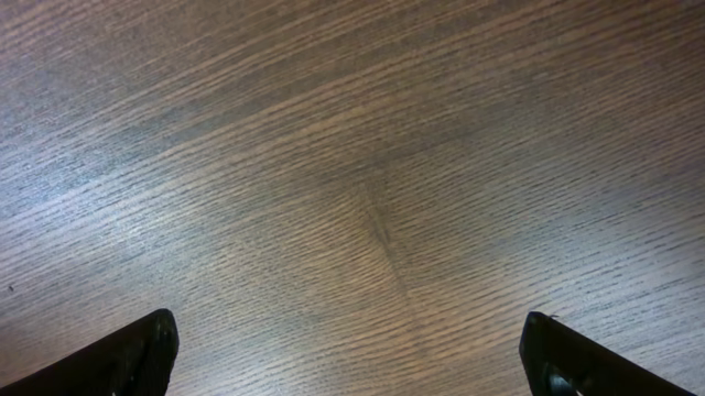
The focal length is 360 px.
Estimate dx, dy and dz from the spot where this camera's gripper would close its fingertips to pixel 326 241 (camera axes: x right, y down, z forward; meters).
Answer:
(-0.010, -0.015, 0.068)

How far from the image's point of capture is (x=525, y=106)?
152 mm

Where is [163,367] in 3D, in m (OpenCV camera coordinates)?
(-0.046, 0.043, 0.088)

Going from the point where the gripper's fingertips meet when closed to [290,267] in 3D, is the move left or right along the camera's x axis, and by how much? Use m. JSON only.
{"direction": "left", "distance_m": 0.027}

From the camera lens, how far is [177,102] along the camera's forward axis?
14.9 cm

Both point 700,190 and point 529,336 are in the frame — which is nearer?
point 529,336

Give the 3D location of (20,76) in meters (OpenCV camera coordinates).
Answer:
(-0.135, -0.050, 0.145)

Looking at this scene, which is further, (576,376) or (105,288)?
(105,288)

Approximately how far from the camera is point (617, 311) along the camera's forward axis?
0.568 ft

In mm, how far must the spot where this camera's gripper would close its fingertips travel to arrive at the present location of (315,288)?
75

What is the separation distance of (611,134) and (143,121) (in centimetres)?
20.3

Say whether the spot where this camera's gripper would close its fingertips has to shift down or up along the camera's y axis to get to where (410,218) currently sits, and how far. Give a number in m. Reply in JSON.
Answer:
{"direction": "up", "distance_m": 0.025}

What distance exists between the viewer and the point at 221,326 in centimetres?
17.0

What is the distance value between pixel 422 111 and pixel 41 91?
0.522 feet

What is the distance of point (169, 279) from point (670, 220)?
0.234m

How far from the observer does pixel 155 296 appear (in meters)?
0.166

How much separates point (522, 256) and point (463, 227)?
33 mm

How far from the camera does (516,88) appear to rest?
5.94 inches

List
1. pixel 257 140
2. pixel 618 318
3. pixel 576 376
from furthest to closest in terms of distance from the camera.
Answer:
pixel 618 318 > pixel 257 140 > pixel 576 376

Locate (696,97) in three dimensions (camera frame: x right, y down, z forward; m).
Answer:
(0.150, -0.043, 0.153)

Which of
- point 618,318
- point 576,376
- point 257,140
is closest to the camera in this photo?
point 576,376

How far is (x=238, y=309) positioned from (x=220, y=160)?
7.1 centimetres

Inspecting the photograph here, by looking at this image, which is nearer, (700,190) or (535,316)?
(535,316)

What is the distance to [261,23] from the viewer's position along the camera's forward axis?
14.4 centimetres

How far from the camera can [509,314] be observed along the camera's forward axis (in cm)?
17.2

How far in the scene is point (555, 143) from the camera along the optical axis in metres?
0.156

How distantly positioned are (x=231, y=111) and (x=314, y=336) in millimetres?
111
